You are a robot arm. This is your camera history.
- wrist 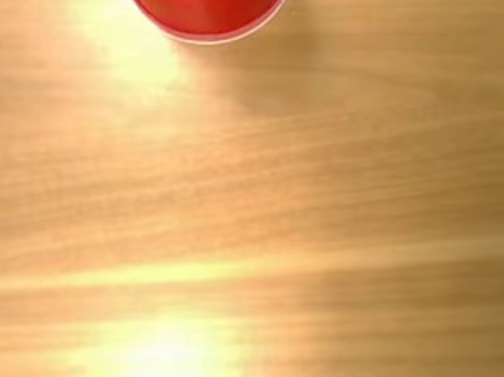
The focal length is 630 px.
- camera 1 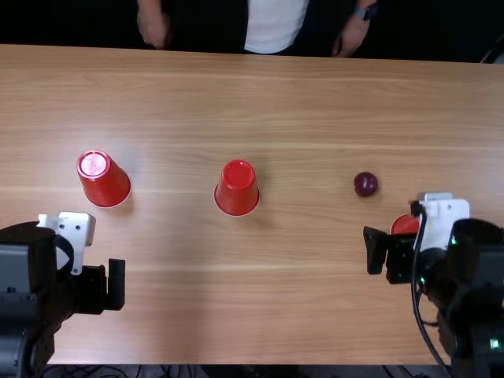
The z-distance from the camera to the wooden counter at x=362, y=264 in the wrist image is 33 centimetres.
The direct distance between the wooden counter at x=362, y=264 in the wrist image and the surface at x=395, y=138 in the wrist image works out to 7 centimetres.
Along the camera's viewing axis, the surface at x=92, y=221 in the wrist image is 35 centimetres out.
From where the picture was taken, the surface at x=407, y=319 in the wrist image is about 32 centimetres away.
